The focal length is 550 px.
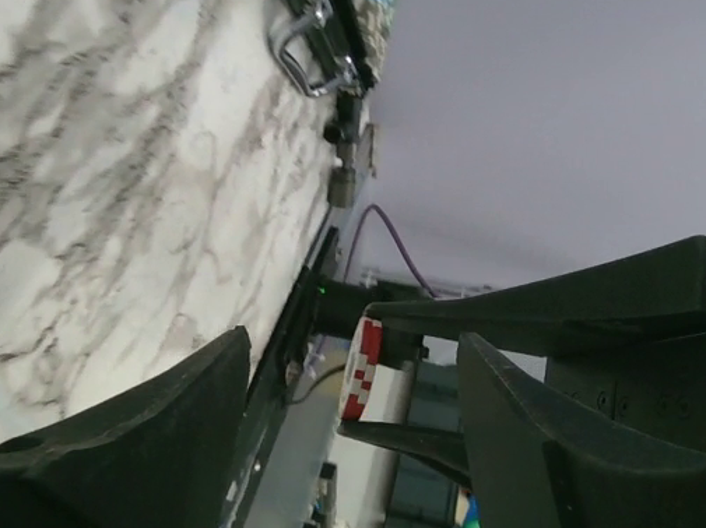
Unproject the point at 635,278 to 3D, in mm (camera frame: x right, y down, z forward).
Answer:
(80, 4, 151)

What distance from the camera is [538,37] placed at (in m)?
0.647

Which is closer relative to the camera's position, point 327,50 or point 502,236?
point 327,50

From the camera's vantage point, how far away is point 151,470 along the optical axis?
0.065m

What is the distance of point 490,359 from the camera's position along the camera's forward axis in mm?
111

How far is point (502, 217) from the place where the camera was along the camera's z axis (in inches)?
33.52

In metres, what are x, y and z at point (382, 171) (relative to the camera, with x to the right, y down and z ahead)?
(0.046, -0.143, 0.849)

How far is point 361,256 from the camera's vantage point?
944mm

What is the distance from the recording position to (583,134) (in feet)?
2.358

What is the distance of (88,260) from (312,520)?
34.39 inches

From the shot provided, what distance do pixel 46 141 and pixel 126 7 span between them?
0.064 metres

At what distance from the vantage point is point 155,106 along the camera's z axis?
0.242 metres

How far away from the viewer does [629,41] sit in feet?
2.049

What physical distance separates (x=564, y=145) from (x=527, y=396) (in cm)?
72.1

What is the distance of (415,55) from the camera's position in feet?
2.299

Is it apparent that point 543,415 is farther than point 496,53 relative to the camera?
No

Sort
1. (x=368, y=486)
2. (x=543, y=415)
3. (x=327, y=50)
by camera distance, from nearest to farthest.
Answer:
(x=543, y=415), (x=327, y=50), (x=368, y=486)

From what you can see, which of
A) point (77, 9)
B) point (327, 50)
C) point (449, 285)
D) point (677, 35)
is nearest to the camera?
point (77, 9)

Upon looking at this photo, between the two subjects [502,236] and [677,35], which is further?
[502,236]

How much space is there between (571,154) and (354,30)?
462 millimetres

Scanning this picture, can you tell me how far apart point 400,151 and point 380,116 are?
0.064 metres

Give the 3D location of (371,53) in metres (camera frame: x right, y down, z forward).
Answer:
(0.016, -0.179, 0.470)

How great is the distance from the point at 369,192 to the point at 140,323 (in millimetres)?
646
